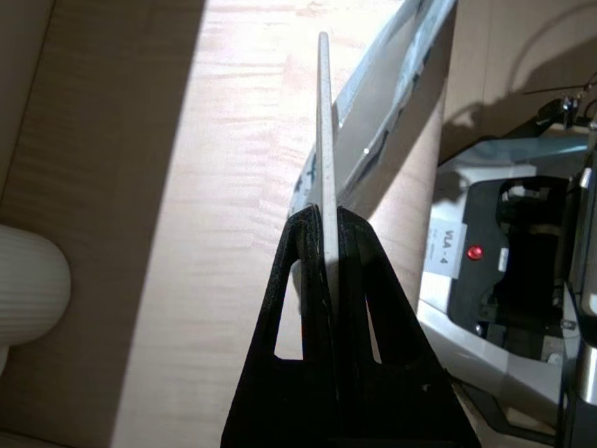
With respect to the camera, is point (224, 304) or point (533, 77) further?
point (533, 77)

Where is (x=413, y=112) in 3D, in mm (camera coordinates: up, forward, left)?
(88, 364, -90)

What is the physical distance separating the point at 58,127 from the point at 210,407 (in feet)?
0.90

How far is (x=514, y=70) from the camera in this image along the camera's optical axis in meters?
1.16

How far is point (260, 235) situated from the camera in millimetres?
358

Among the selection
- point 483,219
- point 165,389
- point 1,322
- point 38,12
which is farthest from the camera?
point 483,219

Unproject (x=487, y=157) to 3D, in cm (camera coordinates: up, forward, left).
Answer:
(12.4, 86.4, -35.4)

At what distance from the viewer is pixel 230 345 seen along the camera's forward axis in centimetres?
34.4

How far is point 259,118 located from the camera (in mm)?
377

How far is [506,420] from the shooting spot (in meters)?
0.80

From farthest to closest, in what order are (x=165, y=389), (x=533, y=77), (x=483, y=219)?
(x=533, y=77) → (x=483, y=219) → (x=165, y=389)

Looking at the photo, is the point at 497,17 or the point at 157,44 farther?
the point at 497,17

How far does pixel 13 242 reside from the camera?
0.32 meters

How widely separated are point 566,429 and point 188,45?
0.50 m

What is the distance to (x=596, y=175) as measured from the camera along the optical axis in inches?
19.17

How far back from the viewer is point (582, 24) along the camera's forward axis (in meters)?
1.16

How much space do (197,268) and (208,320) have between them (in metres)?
0.04

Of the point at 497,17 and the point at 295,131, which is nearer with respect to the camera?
the point at 295,131

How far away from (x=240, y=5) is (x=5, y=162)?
25.0 centimetres

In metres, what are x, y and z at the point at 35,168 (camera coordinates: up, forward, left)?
(0.049, 0.395, 0.233)

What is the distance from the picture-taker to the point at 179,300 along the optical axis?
355 mm

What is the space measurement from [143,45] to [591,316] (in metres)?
0.50

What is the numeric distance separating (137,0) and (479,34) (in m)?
1.02
